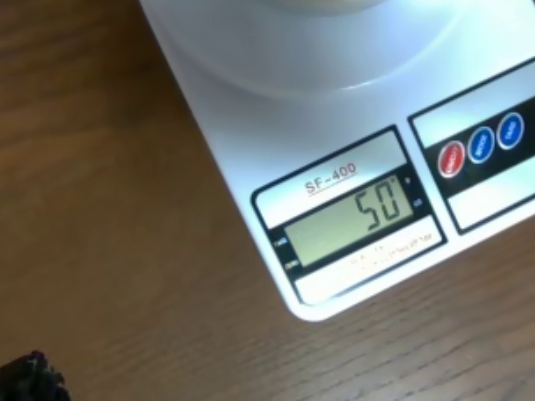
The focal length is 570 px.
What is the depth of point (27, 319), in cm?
24.7
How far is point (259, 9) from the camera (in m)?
0.211
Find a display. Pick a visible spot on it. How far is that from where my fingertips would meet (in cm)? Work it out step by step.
Where the fingertips would meet: pixel (331, 397), depth ~ 9.5 cm
Display: pixel (370, 210), depth ~ 24.1 cm
Forward = object depth - fingertip depth = 24.1 - 9.5 = 14.6 cm
Right of the fingertips ~ 1.5 cm
Down from the fingertips ~ -2.8 cm
Straight-line distance = sqrt(forward**2 + right**2 + down**2) = sqrt(14.6**2 + 1.5**2 + (-2.8)**2) = 14.9 cm
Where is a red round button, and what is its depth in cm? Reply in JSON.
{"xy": [451, 157], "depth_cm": 24.4}
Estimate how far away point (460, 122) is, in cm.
24.3
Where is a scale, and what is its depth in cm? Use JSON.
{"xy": [389, 115], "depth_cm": 23.9}
